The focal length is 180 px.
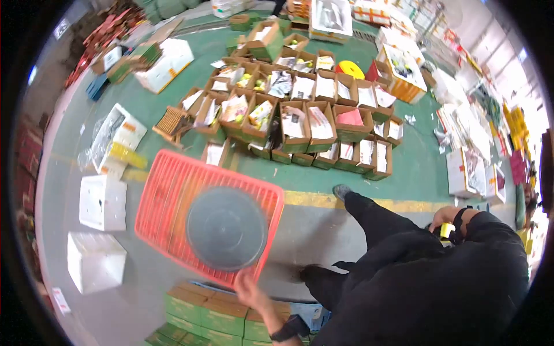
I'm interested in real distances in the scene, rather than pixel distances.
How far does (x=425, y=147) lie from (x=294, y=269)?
167.8 cm

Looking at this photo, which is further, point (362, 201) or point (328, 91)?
point (328, 91)

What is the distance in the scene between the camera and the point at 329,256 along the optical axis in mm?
1077

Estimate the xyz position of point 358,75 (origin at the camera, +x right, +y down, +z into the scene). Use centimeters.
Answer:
(70.7, -92.6, 136.7)

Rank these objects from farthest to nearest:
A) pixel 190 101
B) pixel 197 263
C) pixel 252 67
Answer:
pixel 190 101 > pixel 252 67 > pixel 197 263

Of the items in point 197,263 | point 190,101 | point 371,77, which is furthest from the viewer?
point 371,77

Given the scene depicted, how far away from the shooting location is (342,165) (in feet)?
3.920

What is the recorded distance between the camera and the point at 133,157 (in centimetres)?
110.0

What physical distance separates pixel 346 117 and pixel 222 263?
3.137 ft

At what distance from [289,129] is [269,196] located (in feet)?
1.623

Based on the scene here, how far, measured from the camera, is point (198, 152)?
132.1 centimetres

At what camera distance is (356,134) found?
1.031 meters

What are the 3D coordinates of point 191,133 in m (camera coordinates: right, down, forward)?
(-0.759, -0.333, 1.296)

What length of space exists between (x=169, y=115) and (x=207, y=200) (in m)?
1.027

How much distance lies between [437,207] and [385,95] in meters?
1.225

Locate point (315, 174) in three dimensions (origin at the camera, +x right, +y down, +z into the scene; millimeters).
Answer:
(229, 3, 1252)

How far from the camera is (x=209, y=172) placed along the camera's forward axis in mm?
603

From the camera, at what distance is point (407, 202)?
1.227m

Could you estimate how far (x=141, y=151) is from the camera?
1.247 meters

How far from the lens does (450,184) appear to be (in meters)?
1.264

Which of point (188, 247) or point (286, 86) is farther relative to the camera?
point (286, 86)

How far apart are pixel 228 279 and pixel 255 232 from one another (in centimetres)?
21.2

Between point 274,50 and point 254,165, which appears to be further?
point 254,165
